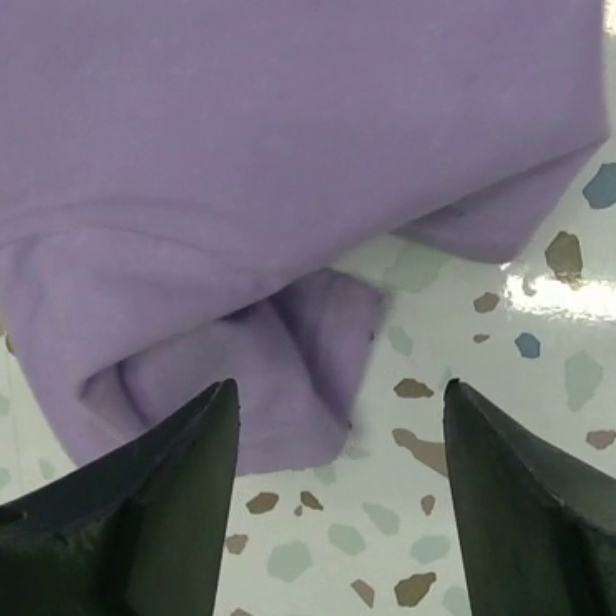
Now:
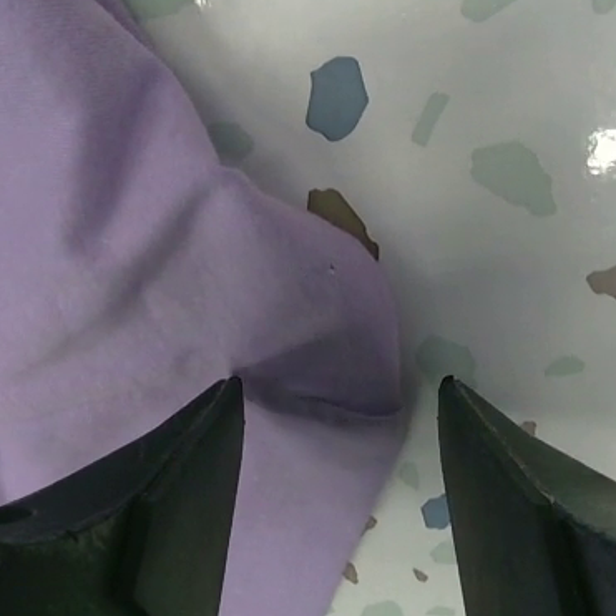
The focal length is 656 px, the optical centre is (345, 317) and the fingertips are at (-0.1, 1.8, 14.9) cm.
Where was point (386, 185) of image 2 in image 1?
[608, 247]
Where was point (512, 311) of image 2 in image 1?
out of view
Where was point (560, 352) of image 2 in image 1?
out of view
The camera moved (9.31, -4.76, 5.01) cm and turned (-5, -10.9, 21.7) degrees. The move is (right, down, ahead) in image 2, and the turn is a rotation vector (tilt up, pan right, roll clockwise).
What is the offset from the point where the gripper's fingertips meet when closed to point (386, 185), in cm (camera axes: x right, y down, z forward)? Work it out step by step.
In image 1: (608, 247)
Lens distortion: small
With the camera's turn undone = (608, 247) rotated by (5, 10.9, -21.7) degrees = (708, 51)
Parallax in x = 708 - 386 = 322 px
Pixels from centre = 708 - 345 = 363 px
Depth = (focal length * move right - pixels from centre * move ahead) / parallax = (656 * 9.31 - 363 * 5.01) / 322 = (6107.36 - 1818.63) / 322 = 4288.73 / 322 = 13.3 cm
Right of the camera = (x - centre x) * depth / focal length = (386 - 345) * 13.3 / 656 = 0.8 cm
Down from the camera = (y - centre y) * depth / focal length = (185 - 317) * 13.3 / 656 = -2.7 cm
Offset = (right, down, depth) - fingertips = (0.8, -2.7, 13.3) - (-0.1, 1.8, 14.9) = (0.9, -4.5, -1.6) cm
Would the fingertips close on that exact spot? no
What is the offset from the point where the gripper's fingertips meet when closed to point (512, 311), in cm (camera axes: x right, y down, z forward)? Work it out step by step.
In image 1: out of view, so can't triangulate
Estimated depth ≈ 14.0 cm
Right of the camera = (x - centre x) * depth / focal length = (512 - 345) * 14.0 / 656 = 3.6 cm
Down from the camera = (y - centre y) * depth / focal length = (311 - 317) * 14.0 / 656 = -0.1 cm
Offset = (right, down, depth) - fingertips = (3.6, -0.1, 14.0) - (-0.1, 1.8, 14.9) = (3.7, -1.9, -0.9) cm
Would the fingertips close on that exact spot? no
